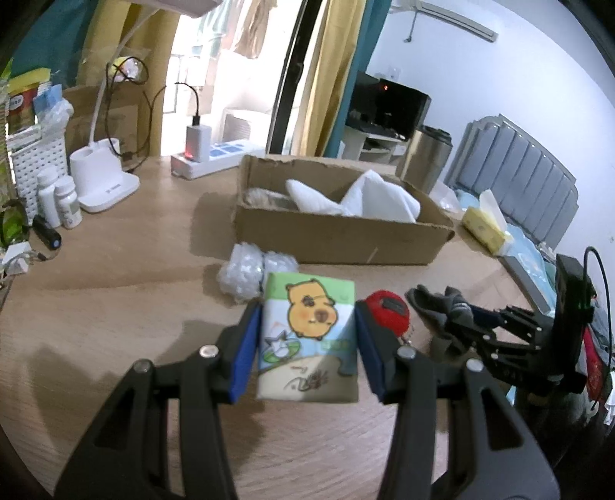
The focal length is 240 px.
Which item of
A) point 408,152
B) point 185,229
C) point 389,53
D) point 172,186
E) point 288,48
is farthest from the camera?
point 389,53

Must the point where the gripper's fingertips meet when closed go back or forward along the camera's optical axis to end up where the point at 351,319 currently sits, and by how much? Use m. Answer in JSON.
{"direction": "back", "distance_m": 0.022}

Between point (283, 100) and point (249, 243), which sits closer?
point (249, 243)

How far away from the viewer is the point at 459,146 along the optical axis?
5.440 feet

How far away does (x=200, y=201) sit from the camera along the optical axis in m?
0.30

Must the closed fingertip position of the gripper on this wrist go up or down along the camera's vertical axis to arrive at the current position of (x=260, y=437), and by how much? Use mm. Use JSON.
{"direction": "down", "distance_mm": 86}

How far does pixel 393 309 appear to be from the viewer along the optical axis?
188 mm

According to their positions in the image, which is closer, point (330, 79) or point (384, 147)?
point (330, 79)

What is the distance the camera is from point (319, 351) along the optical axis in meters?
0.10

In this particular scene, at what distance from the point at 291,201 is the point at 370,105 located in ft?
5.82

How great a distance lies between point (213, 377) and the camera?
0.07 meters

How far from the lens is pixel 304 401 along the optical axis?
85mm

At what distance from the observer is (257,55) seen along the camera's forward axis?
1165 mm

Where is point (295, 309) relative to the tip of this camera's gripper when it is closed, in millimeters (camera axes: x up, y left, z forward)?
(7, 5, -24)

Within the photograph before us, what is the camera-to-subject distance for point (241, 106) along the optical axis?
2.20 meters

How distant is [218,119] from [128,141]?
225.1 cm

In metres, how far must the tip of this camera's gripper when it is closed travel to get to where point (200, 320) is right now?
0.10

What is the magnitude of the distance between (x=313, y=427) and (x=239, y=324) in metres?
0.10

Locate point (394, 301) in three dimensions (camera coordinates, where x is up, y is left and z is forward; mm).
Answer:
(-47, -79, 196)

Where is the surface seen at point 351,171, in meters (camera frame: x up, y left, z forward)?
(0.108, -0.063, 0.315)

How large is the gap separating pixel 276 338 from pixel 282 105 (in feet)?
4.28

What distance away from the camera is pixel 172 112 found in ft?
5.73

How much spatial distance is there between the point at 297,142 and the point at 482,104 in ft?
5.88

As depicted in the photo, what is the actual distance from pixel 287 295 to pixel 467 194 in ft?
6.55

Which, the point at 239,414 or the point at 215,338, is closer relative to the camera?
the point at 239,414

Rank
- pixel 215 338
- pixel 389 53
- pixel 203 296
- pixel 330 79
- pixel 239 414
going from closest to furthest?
pixel 239 414
pixel 215 338
pixel 203 296
pixel 330 79
pixel 389 53

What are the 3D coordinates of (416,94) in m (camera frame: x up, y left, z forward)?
(1.217, -0.869, 1.420)
